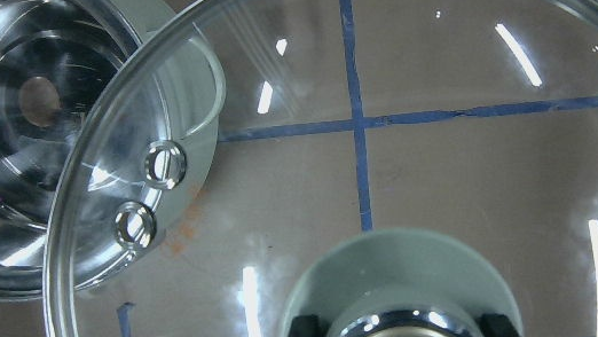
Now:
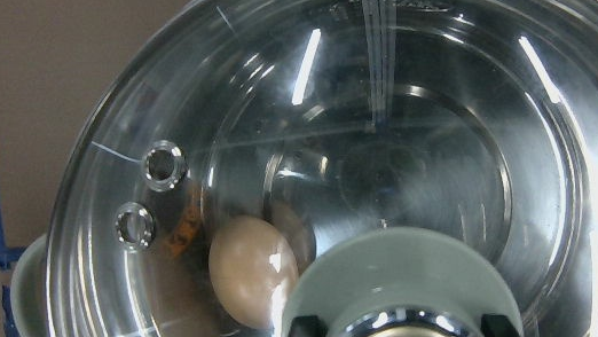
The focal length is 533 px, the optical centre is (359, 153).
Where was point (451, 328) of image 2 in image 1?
moved
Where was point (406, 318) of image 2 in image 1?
moved
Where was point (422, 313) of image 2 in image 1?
moved
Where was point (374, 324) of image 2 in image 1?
moved
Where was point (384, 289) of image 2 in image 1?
moved
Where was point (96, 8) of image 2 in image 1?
out of view
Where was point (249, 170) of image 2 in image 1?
out of view
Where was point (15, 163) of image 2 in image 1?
out of view
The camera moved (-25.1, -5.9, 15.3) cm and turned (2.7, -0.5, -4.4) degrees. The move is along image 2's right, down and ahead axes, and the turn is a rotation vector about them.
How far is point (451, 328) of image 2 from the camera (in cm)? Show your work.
In image 1: it moved, so can't triangulate
Depth by eye ≈ 12.8 cm
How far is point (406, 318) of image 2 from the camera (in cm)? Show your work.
In image 1: it moved, so can't triangulate
Depth by eye ≈ 12.9 cm
